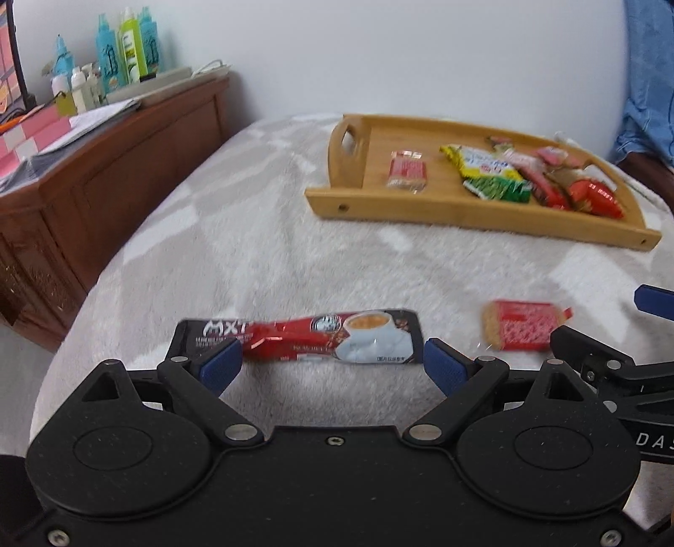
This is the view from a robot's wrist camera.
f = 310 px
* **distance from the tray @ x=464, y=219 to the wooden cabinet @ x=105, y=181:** 389 millimetres
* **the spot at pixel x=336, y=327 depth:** 167 millimetres
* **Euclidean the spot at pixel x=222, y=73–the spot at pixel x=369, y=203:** 528 millimetres
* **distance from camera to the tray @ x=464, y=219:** 238 millimetres
